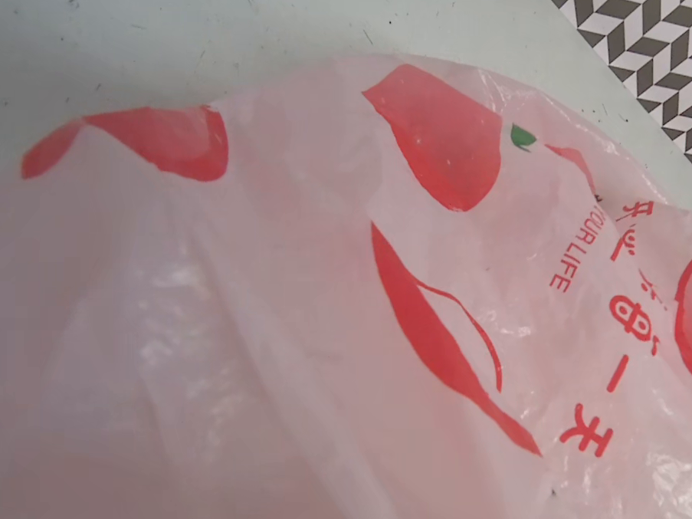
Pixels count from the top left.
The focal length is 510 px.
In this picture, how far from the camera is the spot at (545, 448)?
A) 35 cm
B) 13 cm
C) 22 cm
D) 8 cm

B

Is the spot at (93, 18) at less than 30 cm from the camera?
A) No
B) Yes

B

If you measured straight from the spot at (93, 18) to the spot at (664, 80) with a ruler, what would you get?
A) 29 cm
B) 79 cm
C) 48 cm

C

